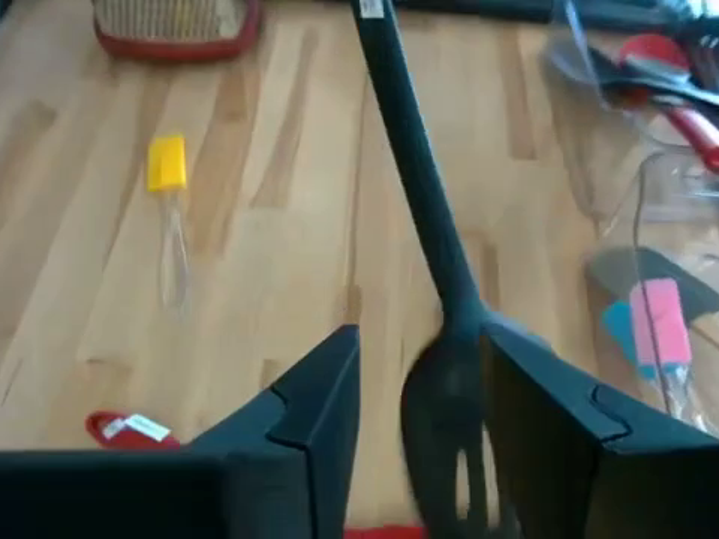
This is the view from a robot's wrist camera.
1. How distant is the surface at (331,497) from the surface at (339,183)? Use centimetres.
Around 37.1 centimetres
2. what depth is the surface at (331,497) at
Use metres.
Around 0.073 metres
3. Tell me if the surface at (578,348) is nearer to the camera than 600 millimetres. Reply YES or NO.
YES
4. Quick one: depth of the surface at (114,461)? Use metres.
Around 0.035 metres
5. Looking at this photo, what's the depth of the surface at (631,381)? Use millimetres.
Around 353 millimetres
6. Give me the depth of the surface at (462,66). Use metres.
Around 0.504 metres
